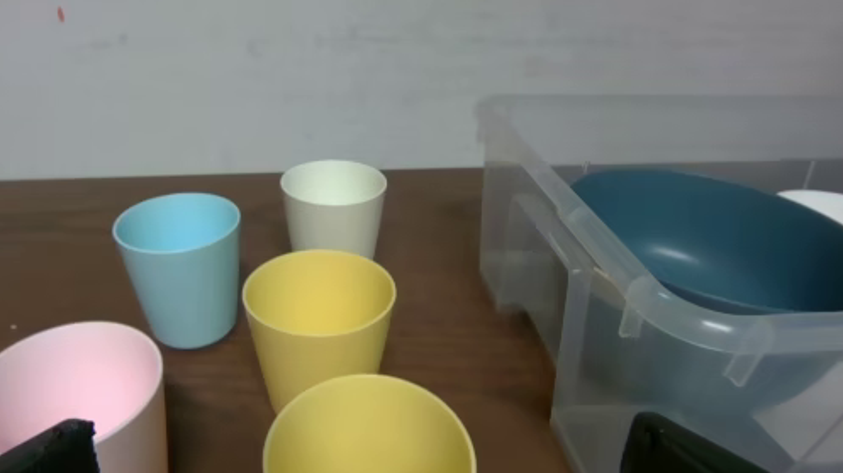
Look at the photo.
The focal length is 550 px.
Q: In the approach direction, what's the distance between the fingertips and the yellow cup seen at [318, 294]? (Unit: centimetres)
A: 20.6 cm ahead.
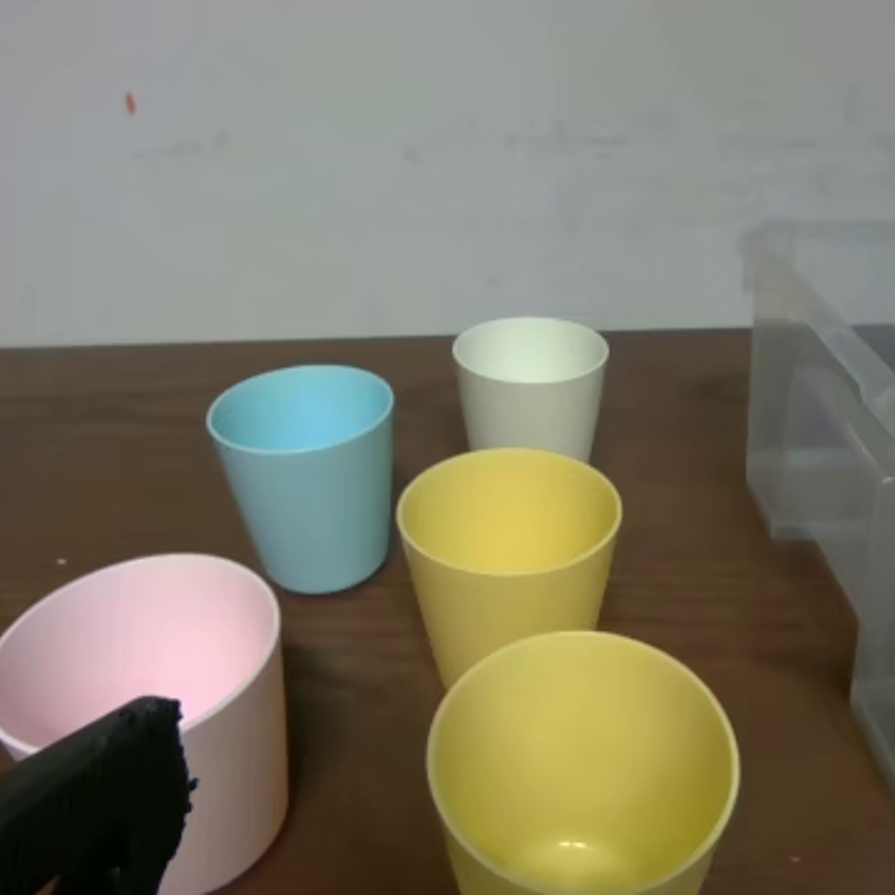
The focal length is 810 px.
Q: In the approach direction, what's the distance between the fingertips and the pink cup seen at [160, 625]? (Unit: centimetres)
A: 13.6 cm ahead.
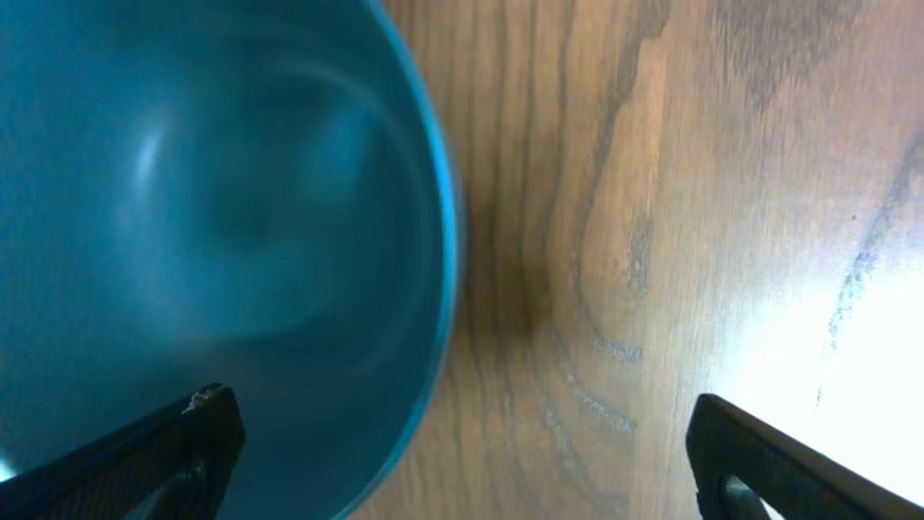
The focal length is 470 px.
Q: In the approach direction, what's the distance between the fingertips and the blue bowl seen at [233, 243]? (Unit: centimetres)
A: 9.4 cm ahead.
